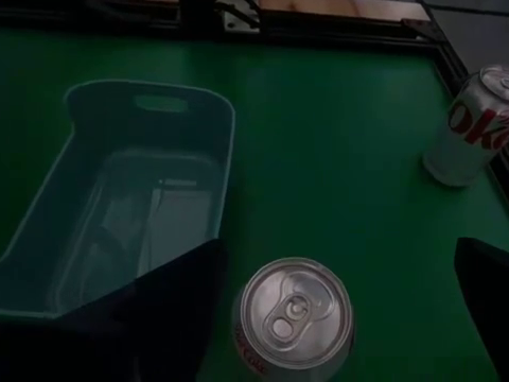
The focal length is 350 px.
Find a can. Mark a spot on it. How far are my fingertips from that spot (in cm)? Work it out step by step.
Where the fingertips would meet: at (331, 251), depth ≈ 10.9 cm
Can: at (490, 109), depth ≈ 31.8 cm
Ahead = object depth − fingertip depth = 31.8 − 10.9 = 20.9 cm
Right of the fingertips ≈ 16.8 cm
Down from the fingertips ≈ -9.6 cm
Straight-line distance = √(ahead² + right² + down²) = √(20.9² + 16.8² + (-9.6)²) = 28.5 cm
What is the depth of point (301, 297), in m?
0.172
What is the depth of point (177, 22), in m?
0.496
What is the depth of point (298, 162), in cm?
39.1
